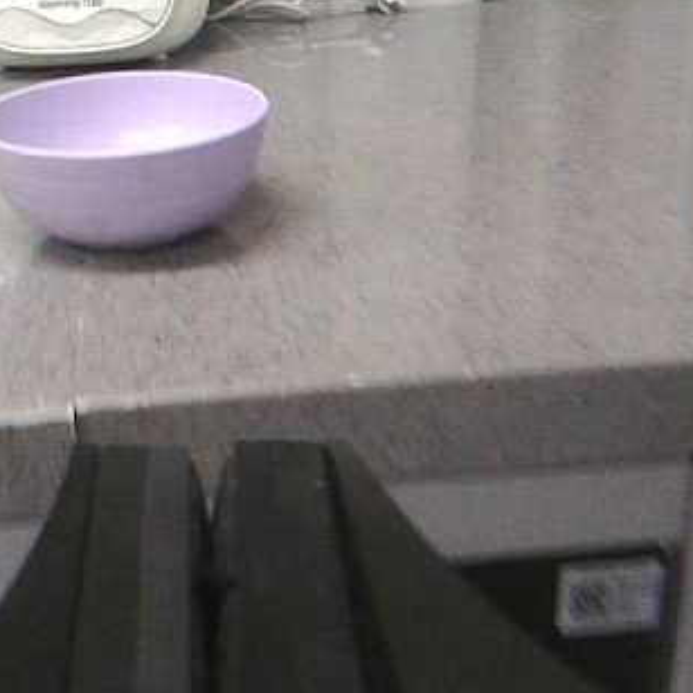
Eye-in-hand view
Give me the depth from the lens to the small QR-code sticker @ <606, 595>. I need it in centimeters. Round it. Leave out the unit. 44
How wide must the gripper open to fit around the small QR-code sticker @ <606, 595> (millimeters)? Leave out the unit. 42
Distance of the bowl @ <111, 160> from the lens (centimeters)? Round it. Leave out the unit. 44
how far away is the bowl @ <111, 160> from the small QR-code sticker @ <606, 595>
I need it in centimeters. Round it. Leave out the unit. 26
